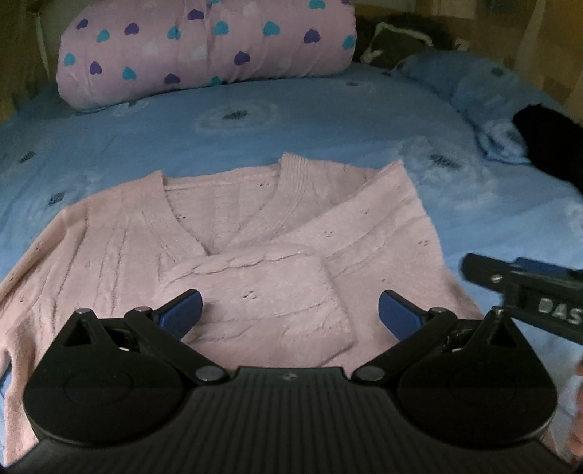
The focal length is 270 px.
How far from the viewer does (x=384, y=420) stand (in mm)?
43

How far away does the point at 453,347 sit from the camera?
78 mm

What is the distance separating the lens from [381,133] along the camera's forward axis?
420 mm

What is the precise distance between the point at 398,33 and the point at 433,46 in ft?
0.480

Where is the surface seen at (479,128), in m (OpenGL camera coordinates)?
(0.389, 0.208, -0.436)

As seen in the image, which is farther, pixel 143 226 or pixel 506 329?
pixel 143 226

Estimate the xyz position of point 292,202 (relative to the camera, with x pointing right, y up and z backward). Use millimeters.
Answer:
(1, 27, -280)

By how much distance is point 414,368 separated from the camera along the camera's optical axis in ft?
0.189

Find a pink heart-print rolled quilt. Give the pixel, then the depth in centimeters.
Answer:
[204,47], 53.3 centimeters

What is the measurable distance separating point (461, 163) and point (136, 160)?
511 millimetres

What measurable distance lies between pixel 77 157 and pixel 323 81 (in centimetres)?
62.4

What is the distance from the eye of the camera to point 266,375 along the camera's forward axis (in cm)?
5.9

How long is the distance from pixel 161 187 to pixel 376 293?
0.259 meters

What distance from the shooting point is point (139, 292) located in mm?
201

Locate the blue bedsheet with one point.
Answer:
(255, 120)

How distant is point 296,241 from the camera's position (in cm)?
23.7

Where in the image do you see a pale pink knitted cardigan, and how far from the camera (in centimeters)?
(233, 233), 25.1 centimeters

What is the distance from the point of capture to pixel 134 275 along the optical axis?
213 millimetres

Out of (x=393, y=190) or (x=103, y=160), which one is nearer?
(x=393, y=190)

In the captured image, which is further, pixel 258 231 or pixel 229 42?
pixel 229 42
